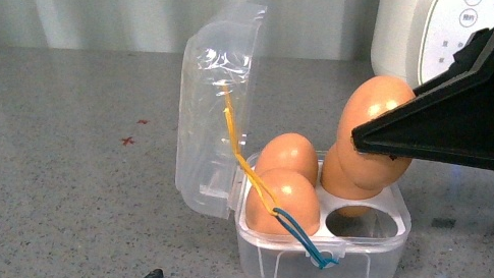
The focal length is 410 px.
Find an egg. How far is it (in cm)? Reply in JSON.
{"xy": [289, 152], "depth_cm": 25.3}
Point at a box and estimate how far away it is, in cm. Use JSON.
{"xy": [366, 243], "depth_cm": 21.8}
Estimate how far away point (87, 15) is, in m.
0.645
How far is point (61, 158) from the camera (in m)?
0.355
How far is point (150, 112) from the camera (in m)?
0.452
